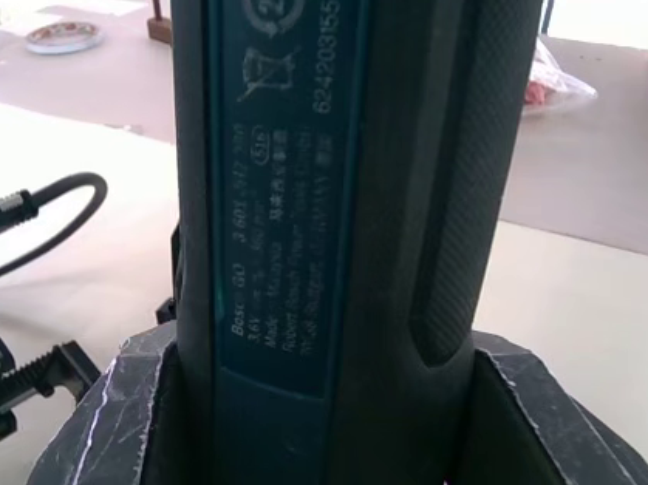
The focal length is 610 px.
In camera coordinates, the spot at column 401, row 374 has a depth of 6.6cm.
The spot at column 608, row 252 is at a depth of 36.7cm.
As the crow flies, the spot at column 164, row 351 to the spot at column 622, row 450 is 5.4cm.
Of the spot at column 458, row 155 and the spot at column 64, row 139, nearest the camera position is the spot at column 458, row 155.
